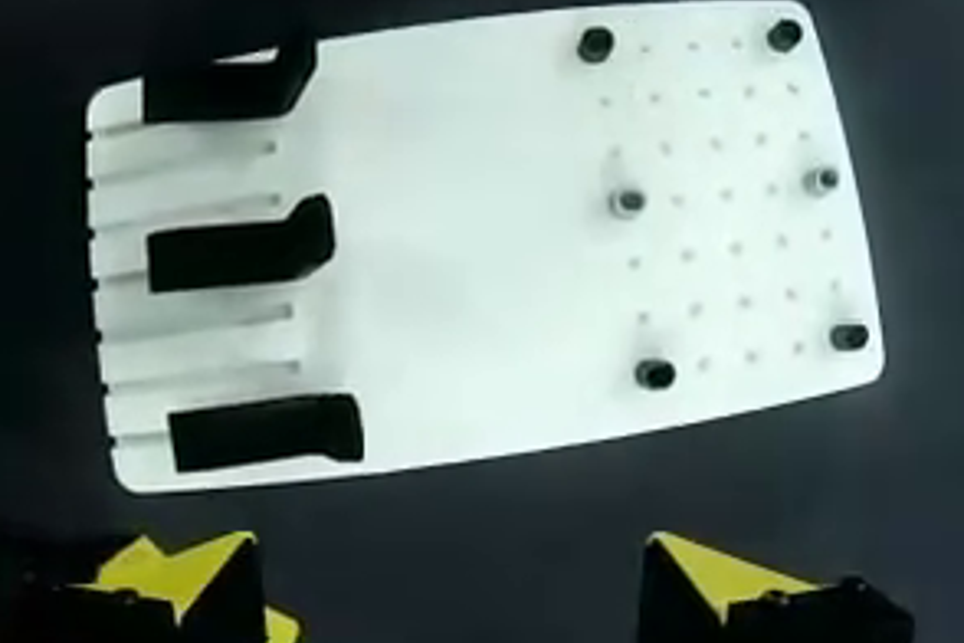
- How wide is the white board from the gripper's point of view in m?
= 0.158
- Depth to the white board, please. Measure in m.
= 0.238
